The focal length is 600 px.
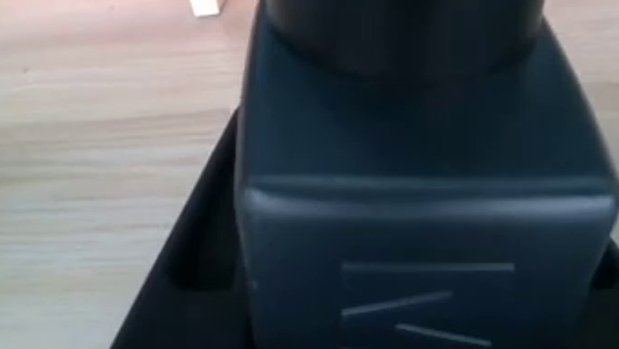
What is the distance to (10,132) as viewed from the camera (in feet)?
1.142

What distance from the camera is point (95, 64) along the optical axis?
0.397 m

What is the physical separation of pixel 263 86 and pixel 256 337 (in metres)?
0.029

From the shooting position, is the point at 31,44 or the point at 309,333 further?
the point at 31,44

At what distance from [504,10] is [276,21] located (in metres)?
0.026

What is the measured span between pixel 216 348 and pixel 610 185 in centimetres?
4.9

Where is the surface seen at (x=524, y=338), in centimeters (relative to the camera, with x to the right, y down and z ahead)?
(2.4, 1.9, 6.7)

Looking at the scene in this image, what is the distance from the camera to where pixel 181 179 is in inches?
11.50

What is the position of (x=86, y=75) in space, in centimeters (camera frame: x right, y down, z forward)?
(-14.5, -6.4, 38.6)

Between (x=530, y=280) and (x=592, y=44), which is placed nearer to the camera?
(x=530, y=280)

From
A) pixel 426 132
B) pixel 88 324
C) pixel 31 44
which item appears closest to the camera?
pixel 426 132

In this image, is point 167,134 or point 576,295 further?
point 167,134

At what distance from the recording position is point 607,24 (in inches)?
13.30

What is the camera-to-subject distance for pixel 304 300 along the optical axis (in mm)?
65

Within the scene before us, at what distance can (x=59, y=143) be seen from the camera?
33.2 cm

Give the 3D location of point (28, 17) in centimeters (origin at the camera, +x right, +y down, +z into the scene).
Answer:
(-22.7, -12.7, 47.7)

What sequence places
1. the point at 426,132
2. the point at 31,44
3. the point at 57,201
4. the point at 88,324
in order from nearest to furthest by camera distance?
the point at 426,132
the point at 88,324
the point at 57,201
the point at 31,44

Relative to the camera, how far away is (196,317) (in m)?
0.078

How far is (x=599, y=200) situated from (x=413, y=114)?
0.066 feet

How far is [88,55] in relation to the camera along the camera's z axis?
40.8 cm

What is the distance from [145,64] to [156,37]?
3.7 centimetres

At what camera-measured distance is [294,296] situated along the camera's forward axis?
65mm
